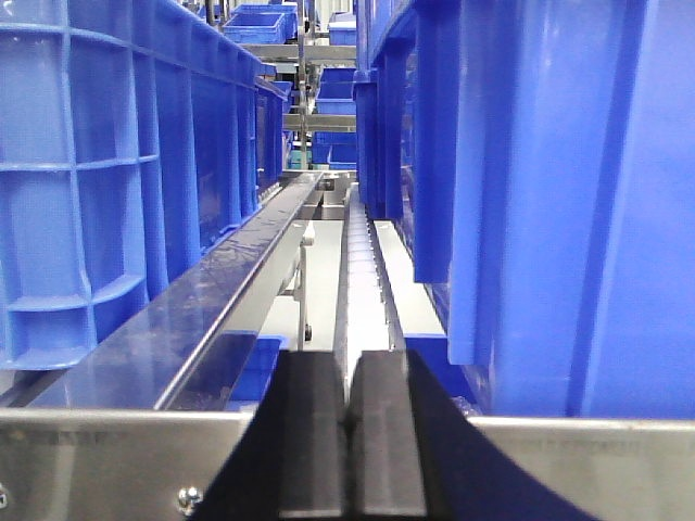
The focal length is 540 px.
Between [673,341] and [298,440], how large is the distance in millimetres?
155

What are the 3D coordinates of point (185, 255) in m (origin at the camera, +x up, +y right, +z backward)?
(-0.007, -0.102, -0.344)

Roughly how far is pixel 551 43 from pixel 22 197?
191 millimetres

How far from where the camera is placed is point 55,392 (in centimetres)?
20.6

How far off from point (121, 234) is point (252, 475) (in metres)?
0.21

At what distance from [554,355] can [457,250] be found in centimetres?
5.0

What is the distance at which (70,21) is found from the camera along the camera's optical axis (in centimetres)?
21.6

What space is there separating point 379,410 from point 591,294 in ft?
0.39

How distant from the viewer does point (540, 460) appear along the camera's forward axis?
0.589ft

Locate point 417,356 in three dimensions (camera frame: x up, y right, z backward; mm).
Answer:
(-22, 14, -107)

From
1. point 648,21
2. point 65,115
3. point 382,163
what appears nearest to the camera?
point 648,21

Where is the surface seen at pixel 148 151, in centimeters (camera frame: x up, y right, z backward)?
(4.6, -10.0, -27.5)

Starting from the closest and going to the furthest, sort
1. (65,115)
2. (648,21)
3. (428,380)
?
(428,380), (648,21), (65,115)

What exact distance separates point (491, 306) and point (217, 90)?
324 millimetres

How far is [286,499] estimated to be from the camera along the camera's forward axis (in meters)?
0.07

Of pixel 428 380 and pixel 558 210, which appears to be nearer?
pixel 428 380

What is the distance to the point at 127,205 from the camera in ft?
0.86

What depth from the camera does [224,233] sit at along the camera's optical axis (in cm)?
49.5

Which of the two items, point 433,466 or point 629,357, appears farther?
point 629,357

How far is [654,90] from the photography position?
0.526 feet

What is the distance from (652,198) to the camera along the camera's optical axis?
0.17 m

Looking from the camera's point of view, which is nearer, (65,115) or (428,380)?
(428,380)

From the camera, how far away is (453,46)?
23.0 cm
